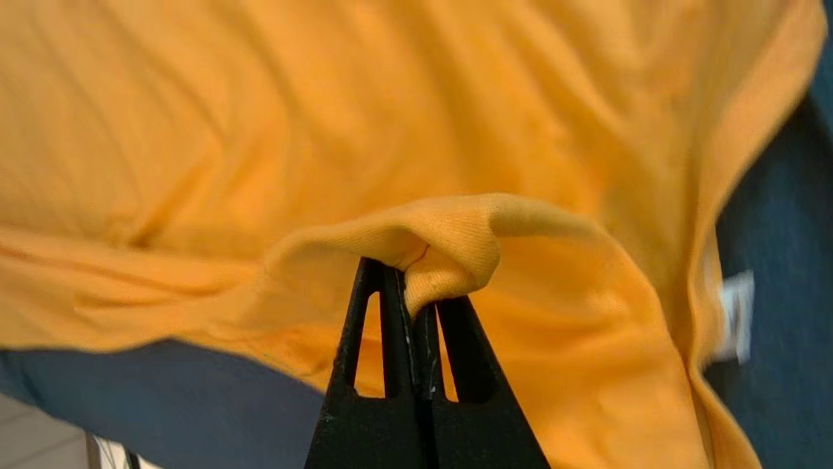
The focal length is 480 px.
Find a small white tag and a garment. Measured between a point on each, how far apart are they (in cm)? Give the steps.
Small white tag: pixel (737, 315), depth ~ 15.0 cm
Garment: pixel (300, 127), depth ~ 21.9 cm
Gap in the image plane ~ 16.8 cm
Depth gap = 21.9 - 15.0 = 6.9 cm
Distance = sqrt(gap in the image plane**2 + depth gap**2) = sqrt(16.8**2 + 6.9**2) = 18.2 cm
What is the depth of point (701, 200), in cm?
14.5
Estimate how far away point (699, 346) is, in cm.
14.9
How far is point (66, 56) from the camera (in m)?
0.294
